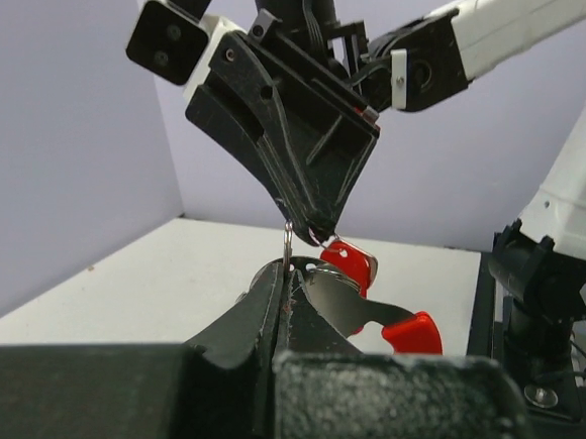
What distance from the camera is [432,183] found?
74.3 centimetres

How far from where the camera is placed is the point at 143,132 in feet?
2.969

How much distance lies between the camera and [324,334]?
8.4 cm

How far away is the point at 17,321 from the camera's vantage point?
25.03 inches

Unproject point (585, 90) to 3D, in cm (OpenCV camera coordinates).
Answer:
(44.1, -19.5, 59.3)

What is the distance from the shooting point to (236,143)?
8.52 inches

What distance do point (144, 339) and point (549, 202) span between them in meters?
0.529

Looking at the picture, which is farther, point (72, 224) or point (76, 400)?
point (72, 224)

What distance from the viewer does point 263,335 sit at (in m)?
0.083

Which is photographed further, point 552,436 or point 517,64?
point 517,64

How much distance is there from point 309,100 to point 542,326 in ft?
1.239

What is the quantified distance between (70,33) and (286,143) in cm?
73.5

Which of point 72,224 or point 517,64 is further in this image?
point 72,224

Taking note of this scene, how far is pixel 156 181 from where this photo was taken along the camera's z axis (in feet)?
3.118

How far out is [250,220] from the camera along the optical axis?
966mm

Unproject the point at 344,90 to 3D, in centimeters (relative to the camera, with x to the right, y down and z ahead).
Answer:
(2.9, -7.2, 22.4)

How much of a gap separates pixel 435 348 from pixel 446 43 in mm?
233

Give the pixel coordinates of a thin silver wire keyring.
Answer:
(288,242)
